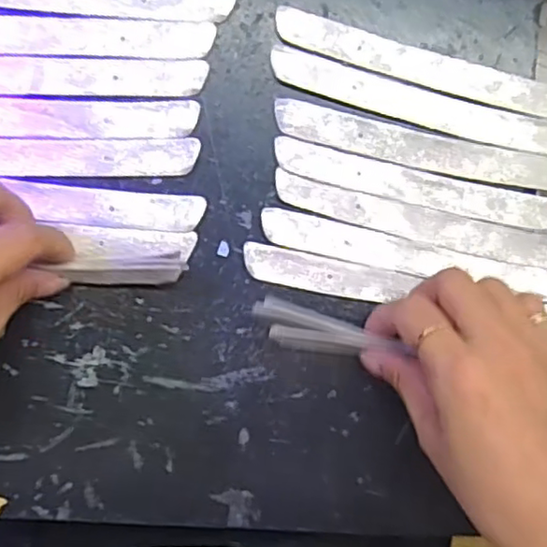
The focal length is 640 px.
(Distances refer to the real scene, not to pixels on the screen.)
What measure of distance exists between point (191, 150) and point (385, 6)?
0.415 feet

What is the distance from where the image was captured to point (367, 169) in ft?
1.082

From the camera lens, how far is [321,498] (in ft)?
1.123

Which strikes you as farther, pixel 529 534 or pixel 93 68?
pixel 93 68

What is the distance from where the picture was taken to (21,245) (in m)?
0.266

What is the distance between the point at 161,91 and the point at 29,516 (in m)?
0.222

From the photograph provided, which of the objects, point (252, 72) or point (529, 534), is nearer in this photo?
point (529, 534)

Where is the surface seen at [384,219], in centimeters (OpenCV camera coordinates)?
(5.9, -2.9, 33.3)

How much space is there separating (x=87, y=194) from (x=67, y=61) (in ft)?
0.217

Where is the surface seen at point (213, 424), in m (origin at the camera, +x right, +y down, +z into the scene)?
(-0.030, 0.077, 0.336)

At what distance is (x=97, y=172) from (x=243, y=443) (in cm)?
15.6

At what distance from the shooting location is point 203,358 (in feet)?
1.096

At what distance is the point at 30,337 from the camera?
1.073 feet

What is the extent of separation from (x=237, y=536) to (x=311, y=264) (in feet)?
0.612

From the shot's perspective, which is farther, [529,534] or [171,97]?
[171,97]

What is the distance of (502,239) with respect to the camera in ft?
1.104

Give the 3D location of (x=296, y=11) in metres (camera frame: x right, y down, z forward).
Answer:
(0.012, -0.134, 0.321)

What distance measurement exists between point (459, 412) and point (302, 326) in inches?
3.47

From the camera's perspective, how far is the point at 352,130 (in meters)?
0.325

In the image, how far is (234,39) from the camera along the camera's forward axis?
1.057 feet

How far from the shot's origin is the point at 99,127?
32.1 cm
